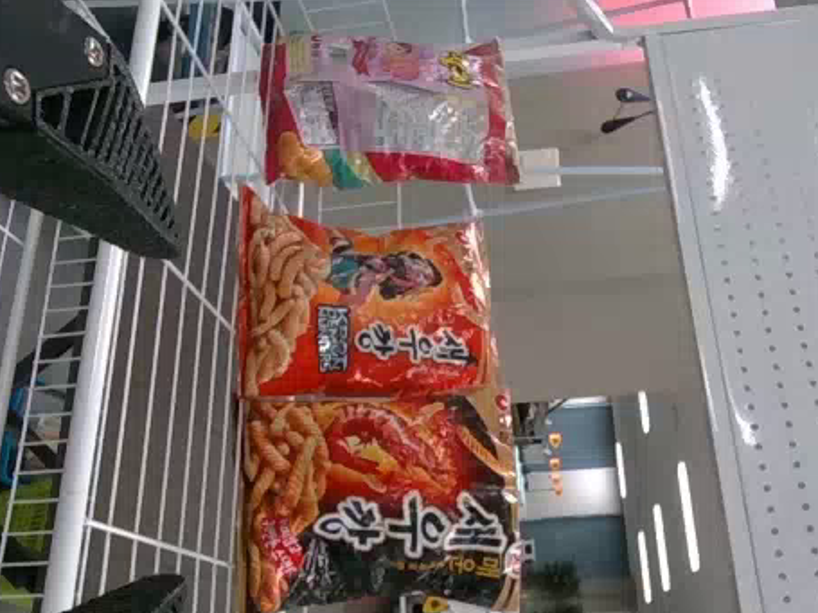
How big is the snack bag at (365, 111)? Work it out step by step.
Physical size ≈ 22.3 cm
Edge pixels: (265, 111), (509, 111)
Apparent size = 509 − 265 = 244 px
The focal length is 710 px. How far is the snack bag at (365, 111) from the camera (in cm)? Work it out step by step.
Distance = focal length × physical size ÷ apparent size = 710 × 22.3 ÷ 244 = 64.9 cm
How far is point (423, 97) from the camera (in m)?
0.646
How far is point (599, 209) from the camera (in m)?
1.773
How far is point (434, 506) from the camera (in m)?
0.528
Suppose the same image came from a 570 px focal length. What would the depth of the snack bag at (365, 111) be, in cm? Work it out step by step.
Distance = focal length × physical size ÷ apparent size = 570 × 22.3 ÷ 244 = 52.1 cm
